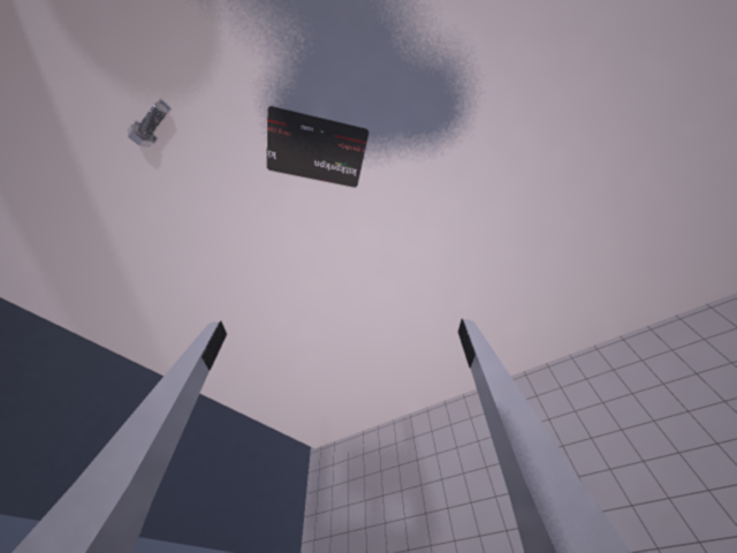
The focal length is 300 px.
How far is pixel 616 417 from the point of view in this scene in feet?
1.320

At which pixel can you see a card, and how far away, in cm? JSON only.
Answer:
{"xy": [314, 146], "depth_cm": 26.8}

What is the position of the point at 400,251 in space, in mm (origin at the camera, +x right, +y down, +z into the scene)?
(36, -28, 344)

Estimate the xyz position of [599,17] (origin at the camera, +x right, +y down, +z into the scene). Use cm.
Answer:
(17.1, -19.1, 22.2)

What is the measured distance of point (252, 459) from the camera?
2.179 m

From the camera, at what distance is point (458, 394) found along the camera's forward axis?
546mm

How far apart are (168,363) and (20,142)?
31.3 centimetres

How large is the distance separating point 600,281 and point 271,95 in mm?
434

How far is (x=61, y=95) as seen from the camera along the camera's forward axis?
0.235 meters

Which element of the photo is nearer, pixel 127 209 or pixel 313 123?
pixel 313 123

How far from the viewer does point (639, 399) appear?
40.1cm

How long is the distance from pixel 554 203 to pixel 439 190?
12.6 centimetres

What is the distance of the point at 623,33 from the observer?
8.99 inches

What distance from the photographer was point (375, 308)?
1.307ft

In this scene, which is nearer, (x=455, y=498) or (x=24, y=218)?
(x=24, y=218)

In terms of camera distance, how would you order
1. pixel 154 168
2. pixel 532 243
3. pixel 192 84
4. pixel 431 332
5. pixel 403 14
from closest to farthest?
pixel 403 14 < pixel 192 84 < pixel 154 168 < pixel 532 243 < pixel 431 332

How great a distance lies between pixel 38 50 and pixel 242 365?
0.391 meters

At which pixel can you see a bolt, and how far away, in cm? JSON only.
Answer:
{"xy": [147, 126], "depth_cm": 24.1}

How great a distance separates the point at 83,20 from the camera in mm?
209
